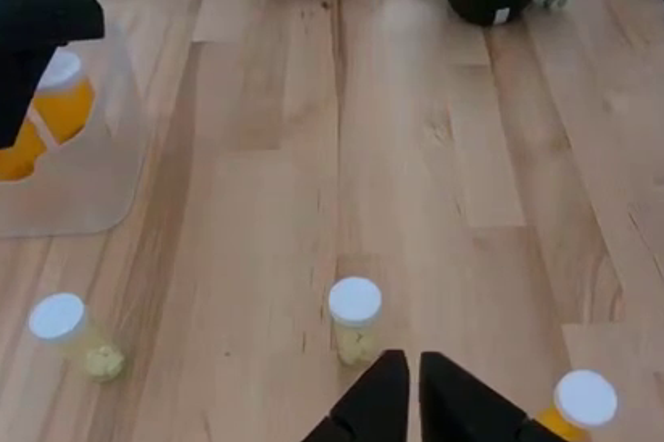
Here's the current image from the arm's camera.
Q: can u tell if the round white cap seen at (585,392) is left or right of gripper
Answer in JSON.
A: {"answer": "right"}
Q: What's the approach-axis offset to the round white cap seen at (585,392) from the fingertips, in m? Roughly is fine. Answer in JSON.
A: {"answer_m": 0.11}
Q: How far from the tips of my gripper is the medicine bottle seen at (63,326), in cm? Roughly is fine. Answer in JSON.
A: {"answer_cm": 22}
